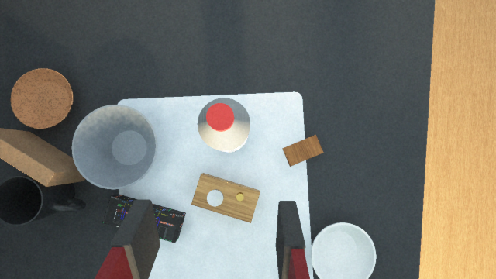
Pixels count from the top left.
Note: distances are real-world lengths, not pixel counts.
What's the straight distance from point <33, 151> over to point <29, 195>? 9.6 cm
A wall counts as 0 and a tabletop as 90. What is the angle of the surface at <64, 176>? 0°
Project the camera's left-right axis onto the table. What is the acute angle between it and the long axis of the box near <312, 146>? 22°
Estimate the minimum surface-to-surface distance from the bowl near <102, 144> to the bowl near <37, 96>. 5.7 cm
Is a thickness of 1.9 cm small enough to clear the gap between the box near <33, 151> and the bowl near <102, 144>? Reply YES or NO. NO
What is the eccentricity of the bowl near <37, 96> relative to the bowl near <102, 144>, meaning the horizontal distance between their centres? 16.8 cm
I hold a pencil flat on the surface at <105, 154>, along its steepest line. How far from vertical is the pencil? 33°
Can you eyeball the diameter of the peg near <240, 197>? 1.2 cm
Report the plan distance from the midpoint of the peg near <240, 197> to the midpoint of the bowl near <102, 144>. 21.8 cm
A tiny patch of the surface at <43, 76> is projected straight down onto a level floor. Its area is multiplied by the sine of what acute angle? 45°
